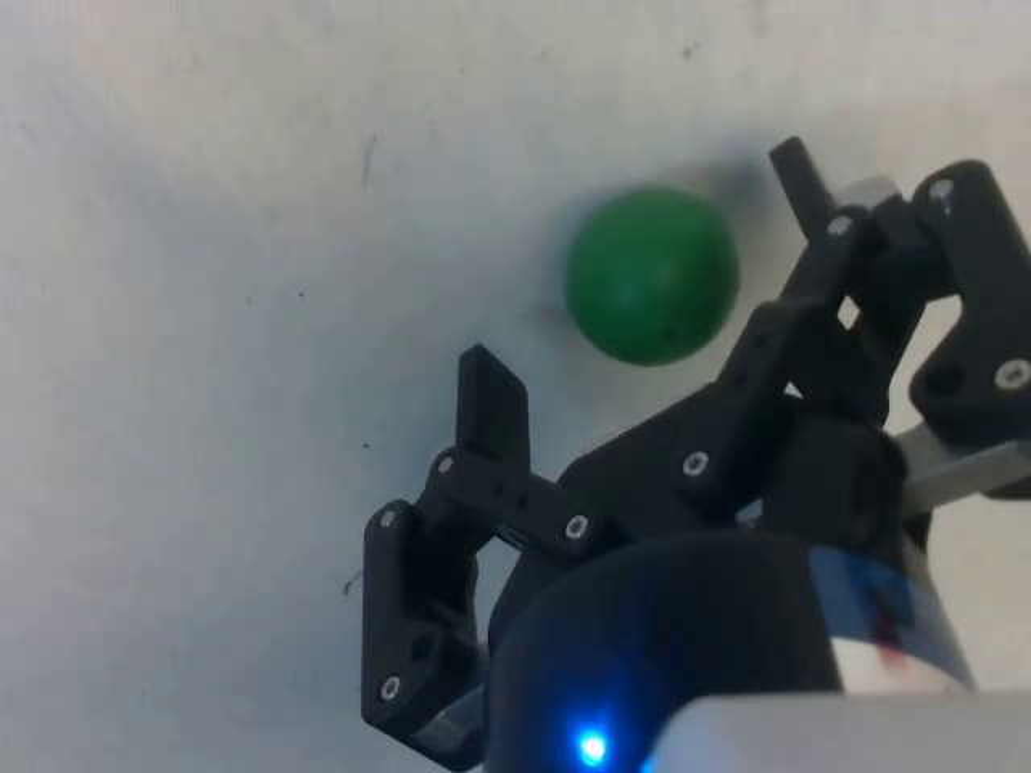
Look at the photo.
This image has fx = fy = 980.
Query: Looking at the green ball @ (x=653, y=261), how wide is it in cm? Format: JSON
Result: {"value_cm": 4.2}
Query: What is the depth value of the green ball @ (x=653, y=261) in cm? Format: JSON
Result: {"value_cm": 22.8}
